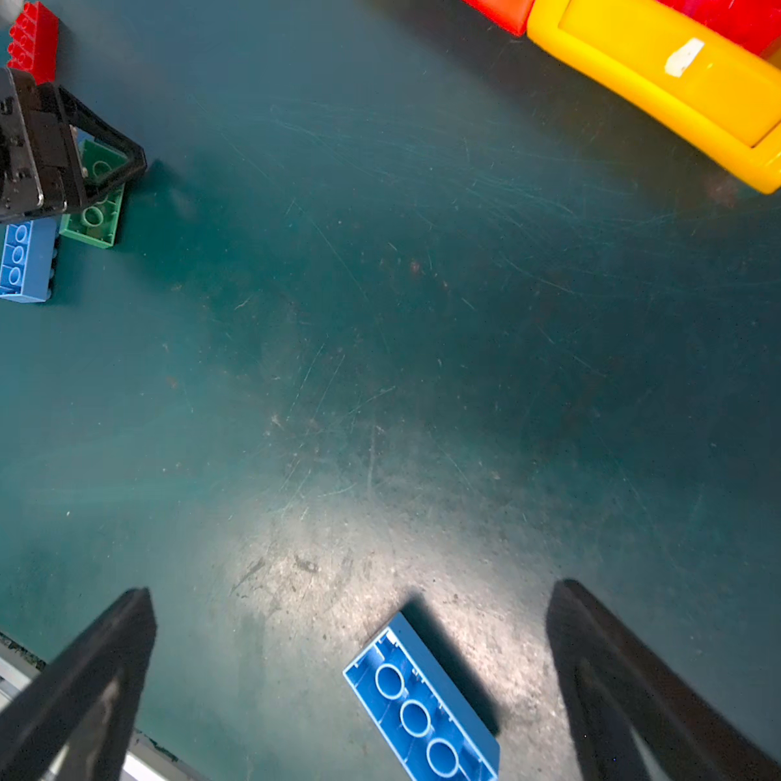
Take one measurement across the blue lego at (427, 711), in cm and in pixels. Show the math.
Actual size ≈ 3.7 cm
Opposite edges: (387, 742), (457, 689)
Size in pixels = √((457 − 387)² + (742 − 689)²) = 88 px
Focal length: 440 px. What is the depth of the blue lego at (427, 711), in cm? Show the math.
Depth = focal length × actual size ÷ size in pixels = 440 × 3.7 ÷ 88 = 18.5 cm
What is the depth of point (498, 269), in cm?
22.0
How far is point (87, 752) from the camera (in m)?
0.082
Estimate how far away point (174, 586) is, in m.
0.271
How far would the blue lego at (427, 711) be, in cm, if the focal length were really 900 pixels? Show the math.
Depth = focal length × actual size ÷ size in pixels = 900 × 3.7 ÷ 88 = 37.8 cm
